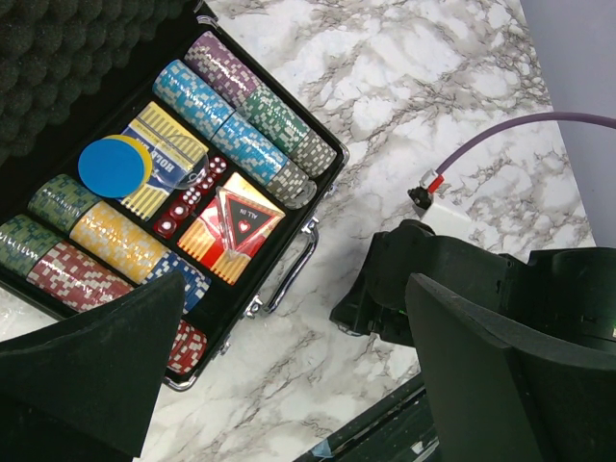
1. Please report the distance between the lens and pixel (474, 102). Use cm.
Approx. 57.0 centimeters
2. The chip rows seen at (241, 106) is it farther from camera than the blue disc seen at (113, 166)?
Yes
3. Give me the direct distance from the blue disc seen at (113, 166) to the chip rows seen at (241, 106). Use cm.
Approx. 13.1 centimeters
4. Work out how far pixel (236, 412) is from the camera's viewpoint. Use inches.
Approx. 15.0 inches
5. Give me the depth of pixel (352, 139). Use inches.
Approx. 18.5 inches
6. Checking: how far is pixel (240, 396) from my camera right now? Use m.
Approx. 0.383 meters
